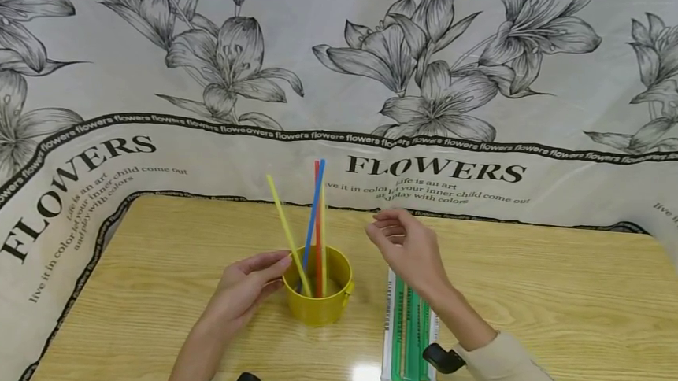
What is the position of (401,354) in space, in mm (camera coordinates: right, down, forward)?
(91, 265, 539)

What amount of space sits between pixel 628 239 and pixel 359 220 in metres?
0.510

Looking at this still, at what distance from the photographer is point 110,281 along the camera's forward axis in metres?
0.605

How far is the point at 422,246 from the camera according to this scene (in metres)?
0.457

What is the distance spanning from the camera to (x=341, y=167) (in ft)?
2.064

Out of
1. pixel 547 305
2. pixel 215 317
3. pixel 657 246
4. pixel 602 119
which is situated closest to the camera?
pixel 215 317

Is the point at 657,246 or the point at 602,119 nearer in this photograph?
the point at 602,119

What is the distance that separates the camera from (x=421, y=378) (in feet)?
1.692

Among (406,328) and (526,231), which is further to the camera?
(526,231)

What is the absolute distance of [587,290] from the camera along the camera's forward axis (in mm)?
630

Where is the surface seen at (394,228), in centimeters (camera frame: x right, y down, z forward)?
(7.8, 6.0, 53.4)

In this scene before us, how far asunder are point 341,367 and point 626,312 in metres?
0.473

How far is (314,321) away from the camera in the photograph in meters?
0.576

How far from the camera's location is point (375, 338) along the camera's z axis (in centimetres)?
55.7

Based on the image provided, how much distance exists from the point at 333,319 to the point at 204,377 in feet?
0.738

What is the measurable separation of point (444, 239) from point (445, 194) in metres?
0.097

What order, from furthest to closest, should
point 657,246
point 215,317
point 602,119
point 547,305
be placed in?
point 657,246 → point 547,305 → point 602,119 → point 215,317

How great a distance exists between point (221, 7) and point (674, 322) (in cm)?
82.7

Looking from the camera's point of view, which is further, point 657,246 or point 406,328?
point 657,246

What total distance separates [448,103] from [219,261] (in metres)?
0.461

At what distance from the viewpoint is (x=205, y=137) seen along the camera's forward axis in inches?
23.97

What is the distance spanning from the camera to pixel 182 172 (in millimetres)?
680

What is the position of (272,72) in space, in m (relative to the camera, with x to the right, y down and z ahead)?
(-0.085, -0.168, 0.495)
